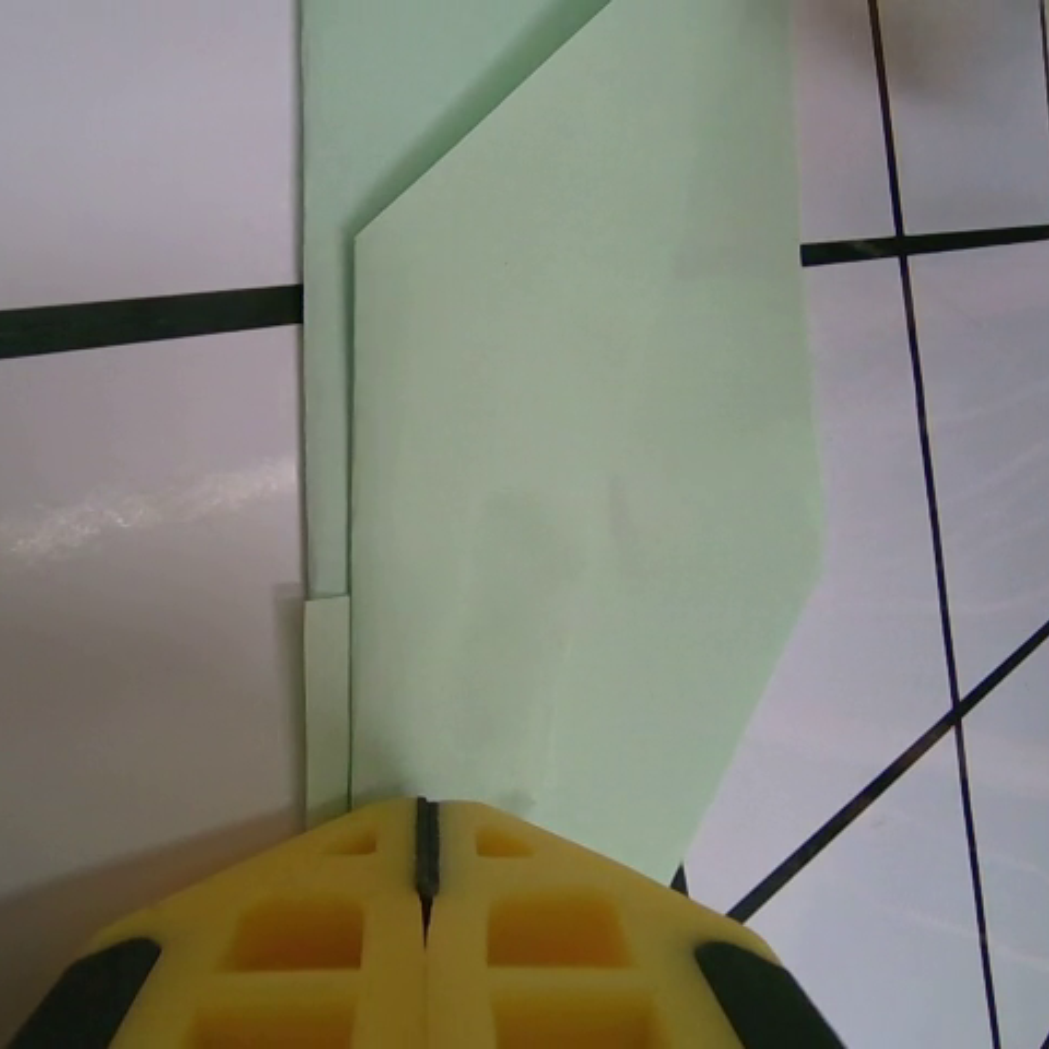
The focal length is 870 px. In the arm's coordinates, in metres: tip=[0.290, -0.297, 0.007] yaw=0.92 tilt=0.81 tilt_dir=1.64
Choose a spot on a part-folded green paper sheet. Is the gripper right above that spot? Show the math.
Part-folded green paper sheet: pixel (564, 475)
Where the gripper would land: (402, 834)
Offset right in the image ≈ 0.025 m
Offset up in the image ≈ 0.042 m
Image right, in the arm's axes = (cos(yaw), sin(yaw)) = (cos(0.92), sin(0.92)) = (0.606, 0.796)
Image up, in the arm's axes = (-sin(yaw), cos(yaw)) = (-0.796, 0.606)
Move = offset right · image right + offset up · image up = 0.025 · (0.606, 0.796) + 0.042 · (-0.796, 0.606) = (-0.018, 0.045) m
New position = tip + move = (0.290, -0.297) + (-0.018, 0.045) = (0.272, -0.252) m
Distance to move = √((-0.018)² + 0.045²) = 0.048 m
Lined up (within 0.02 m)? 0.048 ≥ 0.02, so no
